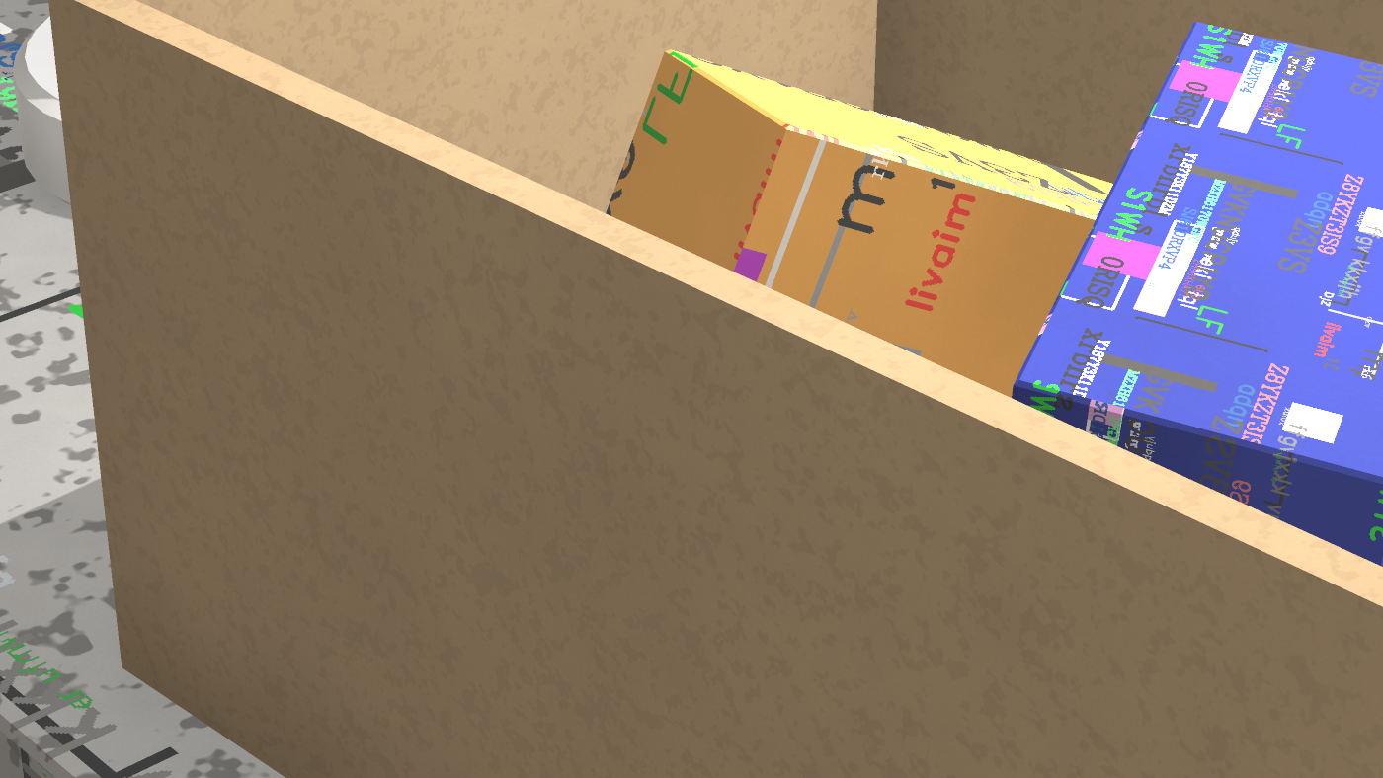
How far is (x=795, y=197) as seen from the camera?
24.12 inches

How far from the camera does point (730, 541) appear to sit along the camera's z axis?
0.54 m

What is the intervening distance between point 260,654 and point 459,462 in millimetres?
104

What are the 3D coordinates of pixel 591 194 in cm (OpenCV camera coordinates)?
(-2.5, -4.8, 76.2)

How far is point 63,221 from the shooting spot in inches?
35.90

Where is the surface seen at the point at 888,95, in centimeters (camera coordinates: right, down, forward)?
(5.3, -7.9, 82.9)

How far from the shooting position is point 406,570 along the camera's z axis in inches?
24.16

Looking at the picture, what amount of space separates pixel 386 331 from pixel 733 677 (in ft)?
0.32

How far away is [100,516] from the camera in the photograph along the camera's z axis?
0.77 m

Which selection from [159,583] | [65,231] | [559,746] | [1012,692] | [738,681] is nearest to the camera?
[1012,692]

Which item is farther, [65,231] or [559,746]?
[65,231]

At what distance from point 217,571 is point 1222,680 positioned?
0.27 m

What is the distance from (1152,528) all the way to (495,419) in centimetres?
15.4

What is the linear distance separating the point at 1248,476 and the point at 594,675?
13.7 centimetres

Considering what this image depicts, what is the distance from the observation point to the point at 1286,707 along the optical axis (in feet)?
1.50

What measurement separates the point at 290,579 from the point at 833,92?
0.24 meters

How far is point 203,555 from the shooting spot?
669 mm

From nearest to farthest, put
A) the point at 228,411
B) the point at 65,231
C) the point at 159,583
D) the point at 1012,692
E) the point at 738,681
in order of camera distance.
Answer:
the point at 1012,692
the point at 738,681
the point at 228,411
the point at 159,583
the point at 65,231

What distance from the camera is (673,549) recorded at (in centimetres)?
54.9

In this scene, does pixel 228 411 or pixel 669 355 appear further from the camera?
pixel 228 411

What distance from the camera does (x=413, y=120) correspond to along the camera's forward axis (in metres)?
0.71

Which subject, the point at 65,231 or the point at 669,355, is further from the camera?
the point at 65,231

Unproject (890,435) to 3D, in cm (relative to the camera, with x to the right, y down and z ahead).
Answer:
(3.2, 0.8, 49.7)
